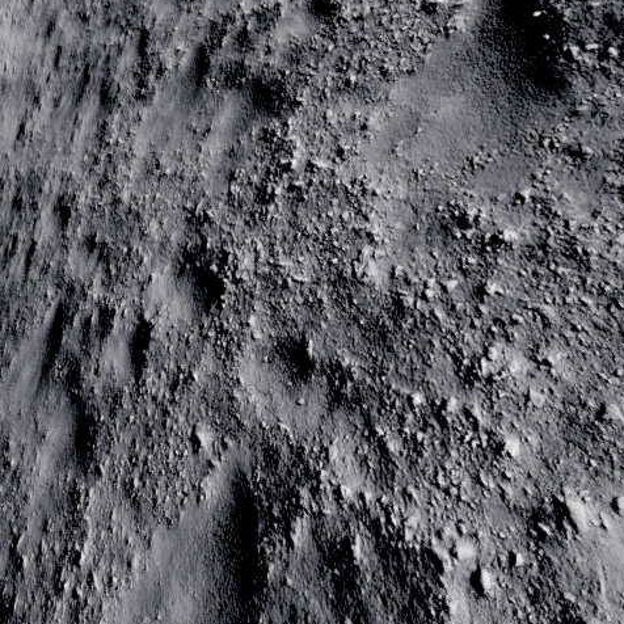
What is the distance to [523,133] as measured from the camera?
286 centimetres

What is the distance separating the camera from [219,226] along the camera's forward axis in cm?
421

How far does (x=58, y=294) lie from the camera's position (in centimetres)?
567

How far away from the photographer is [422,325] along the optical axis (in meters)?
2.72

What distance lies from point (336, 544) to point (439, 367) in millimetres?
1228

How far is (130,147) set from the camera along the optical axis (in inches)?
237

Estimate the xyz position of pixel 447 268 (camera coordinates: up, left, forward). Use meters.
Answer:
(0.27, -0.85, 2.78)

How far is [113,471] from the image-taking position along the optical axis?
376 centimetres

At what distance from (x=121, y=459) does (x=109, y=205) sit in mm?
3678

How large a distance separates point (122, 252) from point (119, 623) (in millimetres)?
3897

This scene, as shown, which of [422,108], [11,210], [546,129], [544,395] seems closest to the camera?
[544,395]

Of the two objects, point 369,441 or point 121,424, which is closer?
point 369,441

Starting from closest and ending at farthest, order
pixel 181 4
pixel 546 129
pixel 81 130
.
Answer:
pixel 546 129 < pixel 181 4 < pixel 81 130

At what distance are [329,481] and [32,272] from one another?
246 inches

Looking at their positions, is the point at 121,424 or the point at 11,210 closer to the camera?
the point at 121,424

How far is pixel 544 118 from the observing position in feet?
9.27

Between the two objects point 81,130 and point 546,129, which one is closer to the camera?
point 546,129

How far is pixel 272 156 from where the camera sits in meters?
4.16

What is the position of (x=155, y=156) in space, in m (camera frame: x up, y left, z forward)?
(2.06, 2.10, 5.50)

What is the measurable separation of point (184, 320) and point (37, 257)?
4.24 m

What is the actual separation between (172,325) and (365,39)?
323cm

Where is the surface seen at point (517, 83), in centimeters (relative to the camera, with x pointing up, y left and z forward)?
(152, -135, 302)

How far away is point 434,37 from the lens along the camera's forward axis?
3.58 meters
